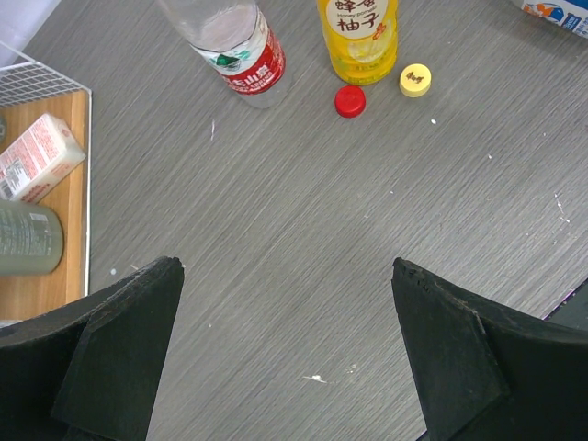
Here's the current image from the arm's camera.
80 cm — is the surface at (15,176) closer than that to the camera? Yes.
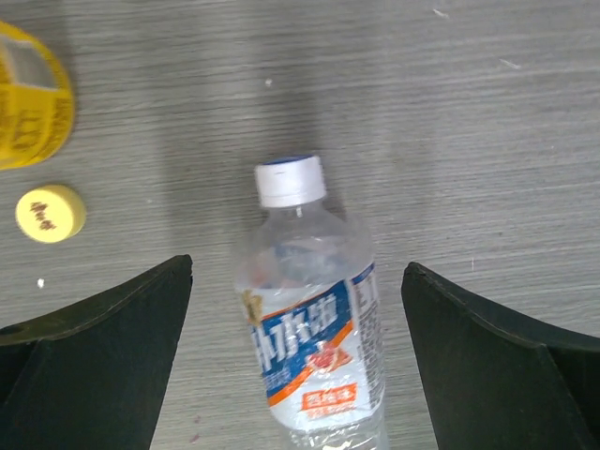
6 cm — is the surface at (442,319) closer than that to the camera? No.
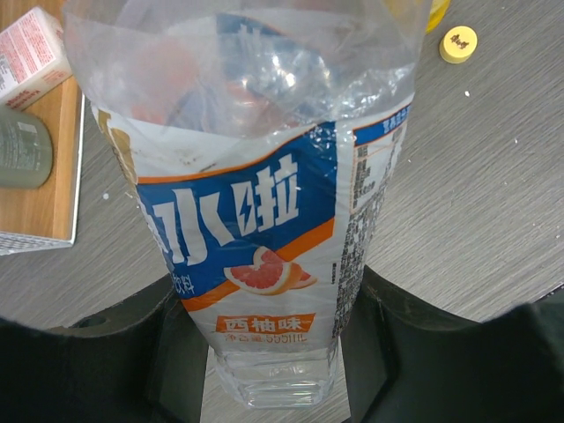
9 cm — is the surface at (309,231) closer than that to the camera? Yes.
